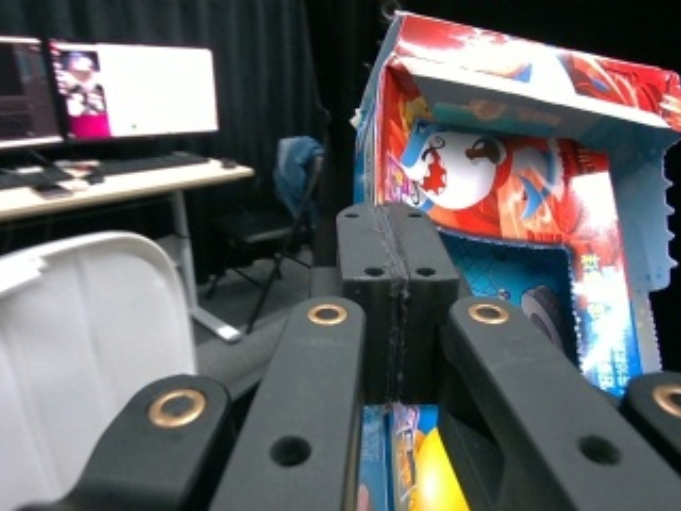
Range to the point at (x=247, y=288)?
97.6 in

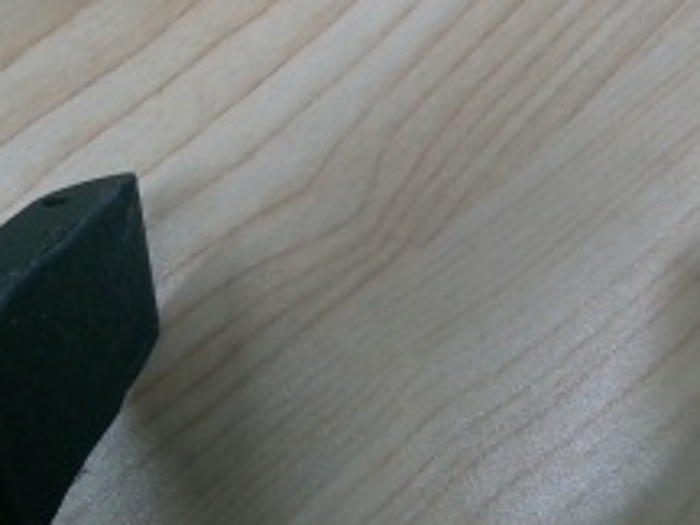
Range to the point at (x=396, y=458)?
3.7 in

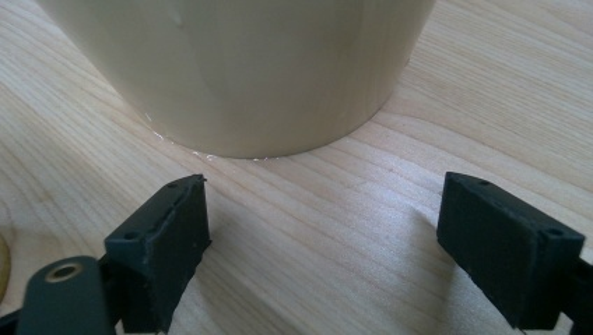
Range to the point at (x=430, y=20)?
6.2 in

